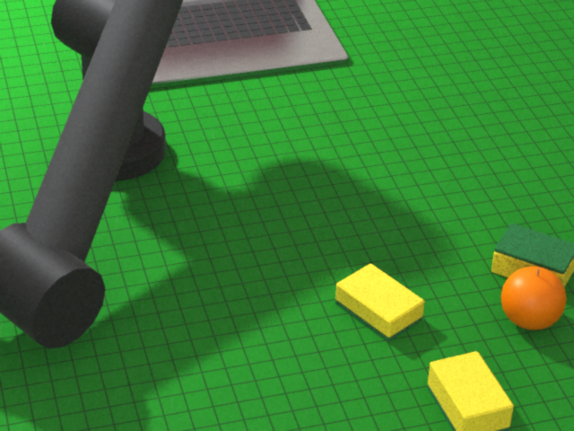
What's the depth to the surface at (x=182, y=81)?

The surface at (x=182, y=81) sits about 209 cm away.

Checking: how far is the laptop at pixel (x=246, y=40) from my camera right now?

About 217 cm from the camera.

distance from camera to the sponge at pixel (x=379, y=302)?

Its depth is about 168 cm.

Find the distance between the surface at (x=21, y=308) and the camera.

Roughly 156 cm from the viewpoint.

How far away does the surface at (x=325, y=335) sit from the point where this was shot?

That's 168 cm.

The surface at (x=325, y=335) and the laptop at pixel (x=246, y=40): distance?

Straight line: 64 cm.

Next, the distance between the sponge at pixel (x=379, y=302) and the surface at (x=238, y=73).

They're about 55 cm apart.

